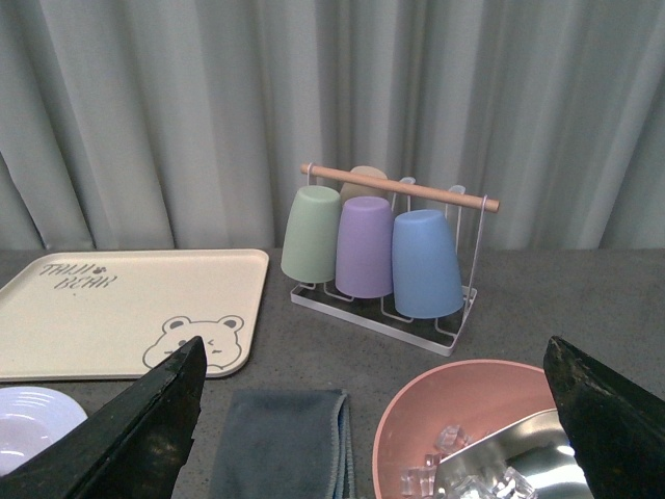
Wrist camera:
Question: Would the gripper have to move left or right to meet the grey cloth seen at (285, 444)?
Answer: Left.

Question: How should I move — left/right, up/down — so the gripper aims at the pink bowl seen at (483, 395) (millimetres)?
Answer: Right 118 millimetres and down 206 millimetres.

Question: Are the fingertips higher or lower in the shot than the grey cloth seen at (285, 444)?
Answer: Higher.

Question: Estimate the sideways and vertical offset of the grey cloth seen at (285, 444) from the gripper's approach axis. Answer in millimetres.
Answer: Left 52 millimetres and down 270 millimetres.

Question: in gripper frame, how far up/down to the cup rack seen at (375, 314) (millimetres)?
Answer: Down 267 millimetres.

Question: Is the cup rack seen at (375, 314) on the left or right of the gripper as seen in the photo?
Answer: Right.

